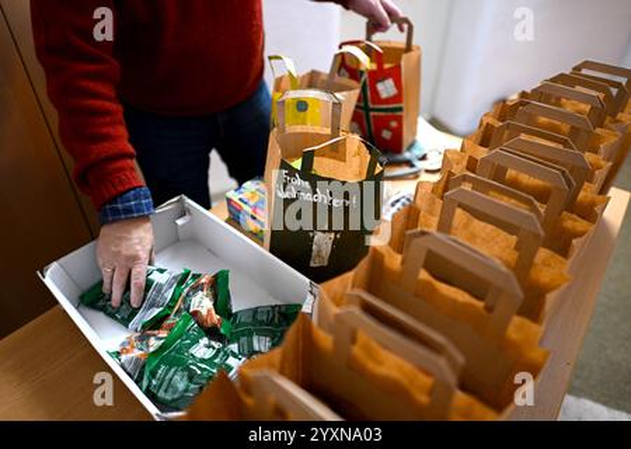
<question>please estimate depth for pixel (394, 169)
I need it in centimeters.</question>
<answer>144.4 centimeters</answer>
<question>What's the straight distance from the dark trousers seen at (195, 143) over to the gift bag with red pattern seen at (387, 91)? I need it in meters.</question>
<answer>0.461 meters</answer>
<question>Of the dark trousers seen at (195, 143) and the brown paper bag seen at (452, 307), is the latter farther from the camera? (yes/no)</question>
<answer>no</answer>
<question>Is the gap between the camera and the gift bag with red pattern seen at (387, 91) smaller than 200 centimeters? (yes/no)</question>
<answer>yes</answer>
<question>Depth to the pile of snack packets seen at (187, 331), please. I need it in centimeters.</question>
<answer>91.5 centimeters</answer>
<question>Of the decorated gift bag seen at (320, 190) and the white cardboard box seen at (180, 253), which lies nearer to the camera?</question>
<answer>the decorated gift bag</answer>
